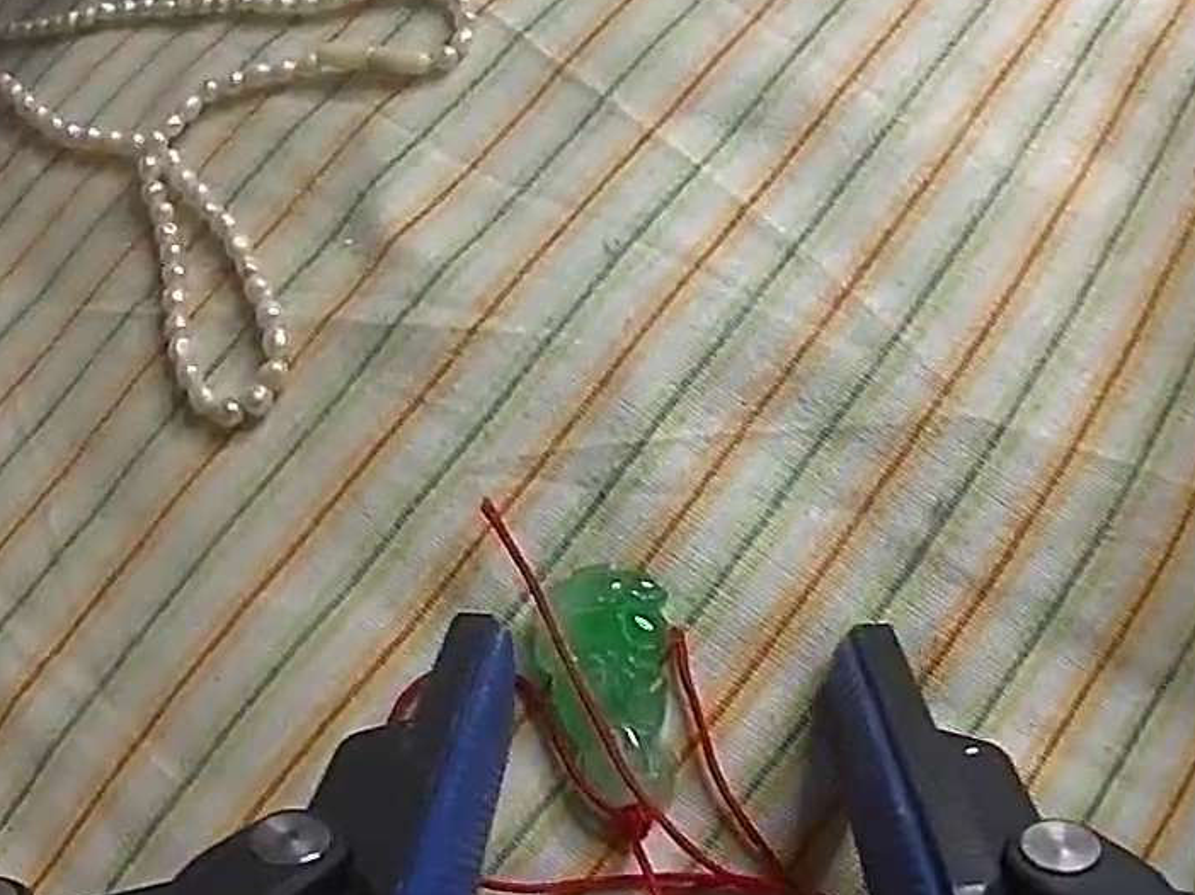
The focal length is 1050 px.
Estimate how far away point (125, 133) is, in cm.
15.5
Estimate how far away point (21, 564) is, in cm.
13.1
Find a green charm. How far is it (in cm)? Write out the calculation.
Pixel: (615, 611)
Endpoints: (596, 567), (602, 800)
Apparent size = sqrt((602 - 596)^2 + (800 - 567)^2) = 233 px
Actual size: about 2.9 cm
Depth = focal length * actual size / apparent size = 1050 * 2.9 / 233 = 13.1 cm
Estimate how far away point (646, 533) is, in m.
0.130
